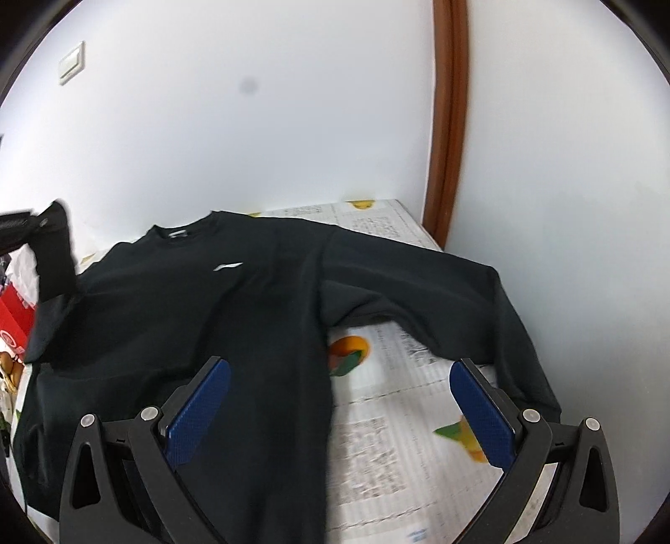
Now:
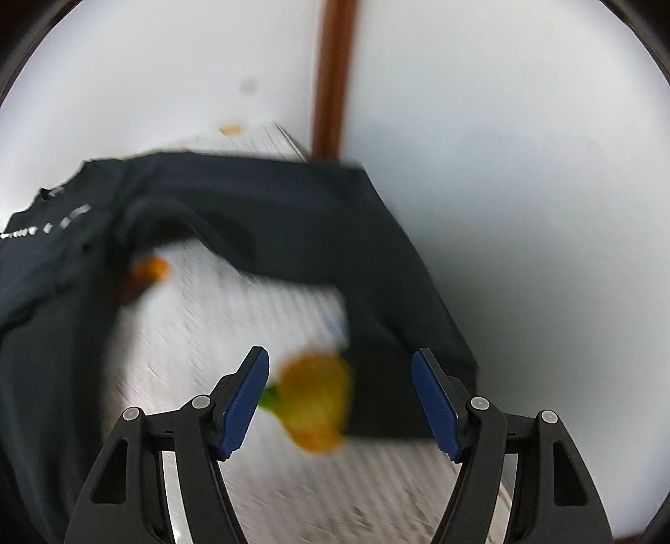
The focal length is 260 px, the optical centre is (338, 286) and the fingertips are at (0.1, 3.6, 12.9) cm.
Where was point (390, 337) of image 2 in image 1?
[523, 397]
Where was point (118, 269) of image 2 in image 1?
[325, 345]
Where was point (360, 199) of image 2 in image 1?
[495, 295]
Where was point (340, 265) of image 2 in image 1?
[487, 346]
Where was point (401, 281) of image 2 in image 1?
[523, 358]
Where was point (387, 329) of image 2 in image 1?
[521, 391]
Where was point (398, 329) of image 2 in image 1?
[525, 391]
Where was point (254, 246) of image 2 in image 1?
[432, 329]
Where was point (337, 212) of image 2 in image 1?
[479, 306]
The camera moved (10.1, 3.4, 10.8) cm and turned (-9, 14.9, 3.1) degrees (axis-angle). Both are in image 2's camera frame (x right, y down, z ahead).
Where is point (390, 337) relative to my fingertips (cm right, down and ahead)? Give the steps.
Match in image 1: (523, 397)
Lens distortion: too large to triangulate
Depth by eye ≈ 16.0 cm
Right of the camera = (x - centre x) * depth / focal length = (390 - 338) * 16.0 / 260 = 3.2 cm
Down from the camera = (y - centre y) * depth / focal length = (337 - 286) * 16.0 / 260 = 3.1 cm
Offset = (right, down, depth) - fingertips = (3.2, 3.1, 16.0) - (0.1, 3.6, 12.9) = (3.1, -0.5, 3.1) cm
Is that point where the fingertips would close? no
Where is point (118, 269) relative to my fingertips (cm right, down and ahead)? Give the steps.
Match in image 1: (325, 345)
Lens distortion: too large to triangulate
Depth by eye ≈ 15.9 cm
Right of the camera ≈ -18.6 cm
Down from the camera ≈ -1.4 cm
Offset = (right, down, depth) - fingertips = (-18.6, -1.4, 15.9) - (0.1, 3.6, 12.9) = (-18.7, -5.0, 3.0) cm
Is that point where the fingertips would close? no
